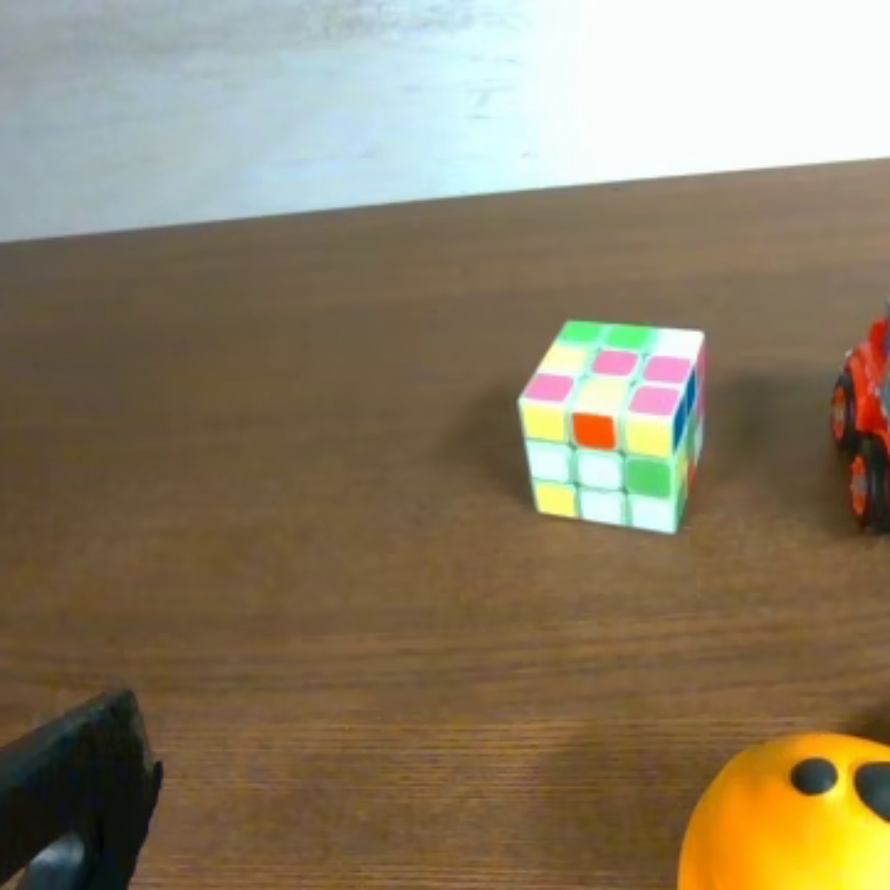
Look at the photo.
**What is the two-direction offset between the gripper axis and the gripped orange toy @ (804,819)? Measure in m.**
0.056 m right; 0.071 m down.

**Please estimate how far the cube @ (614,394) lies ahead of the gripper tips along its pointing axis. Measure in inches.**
7.5 in.

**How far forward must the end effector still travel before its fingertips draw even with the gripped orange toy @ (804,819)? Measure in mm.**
45 mm.

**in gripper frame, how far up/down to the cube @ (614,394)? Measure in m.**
0.036 m down.

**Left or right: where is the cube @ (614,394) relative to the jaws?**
Right.

